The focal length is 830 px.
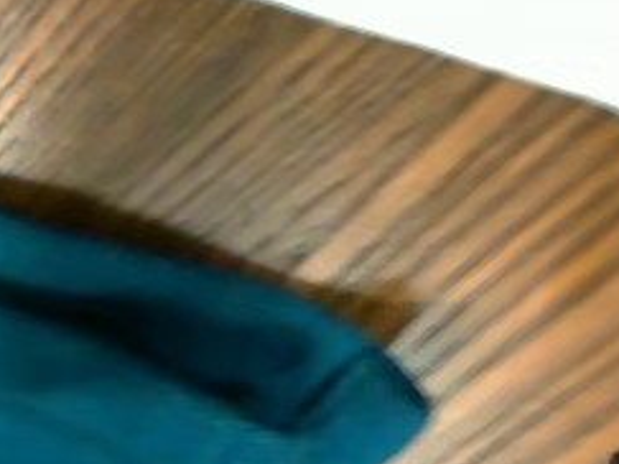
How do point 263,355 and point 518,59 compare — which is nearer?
point 518,59

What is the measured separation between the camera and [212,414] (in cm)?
12.0

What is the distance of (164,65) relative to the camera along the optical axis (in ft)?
0.304

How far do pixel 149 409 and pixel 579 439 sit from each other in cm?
6.3

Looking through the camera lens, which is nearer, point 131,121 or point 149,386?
point 131,121

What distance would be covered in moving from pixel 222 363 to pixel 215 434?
0.014 m

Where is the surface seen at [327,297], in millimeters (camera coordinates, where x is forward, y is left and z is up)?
(110, -2, -8)

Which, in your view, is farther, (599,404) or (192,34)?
(599,404)

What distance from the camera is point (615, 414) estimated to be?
0.121m

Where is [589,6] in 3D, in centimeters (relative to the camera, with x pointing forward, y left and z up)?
(8.7, -3.0, 2.4)

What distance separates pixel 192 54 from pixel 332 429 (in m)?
0.059

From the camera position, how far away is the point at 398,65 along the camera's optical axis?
0.093 m

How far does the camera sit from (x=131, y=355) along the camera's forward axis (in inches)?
4.50

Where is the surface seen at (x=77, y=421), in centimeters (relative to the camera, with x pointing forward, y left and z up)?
(12.1, 3.4, -2.8)

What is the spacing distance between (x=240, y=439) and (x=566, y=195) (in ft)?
0.190

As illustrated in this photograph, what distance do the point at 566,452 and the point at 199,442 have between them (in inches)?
2.13

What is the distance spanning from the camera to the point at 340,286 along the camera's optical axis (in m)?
0.109

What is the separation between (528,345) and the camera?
0.114 metres

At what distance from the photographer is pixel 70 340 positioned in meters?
0.113

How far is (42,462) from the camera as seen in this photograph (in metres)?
0.125
